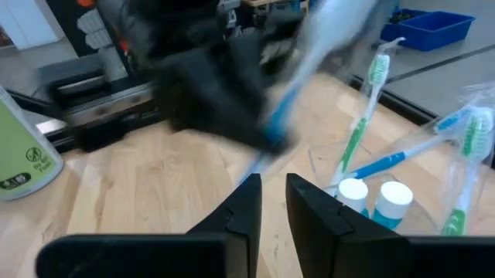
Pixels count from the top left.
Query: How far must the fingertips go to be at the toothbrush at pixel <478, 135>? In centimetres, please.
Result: 12.5
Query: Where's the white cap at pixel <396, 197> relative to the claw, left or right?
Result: right
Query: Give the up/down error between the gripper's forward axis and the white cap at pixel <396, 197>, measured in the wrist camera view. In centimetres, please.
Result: 5.1 down
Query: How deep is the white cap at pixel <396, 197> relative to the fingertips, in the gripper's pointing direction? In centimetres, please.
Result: 6.5
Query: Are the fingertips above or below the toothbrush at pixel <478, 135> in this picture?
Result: below
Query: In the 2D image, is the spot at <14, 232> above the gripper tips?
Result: no
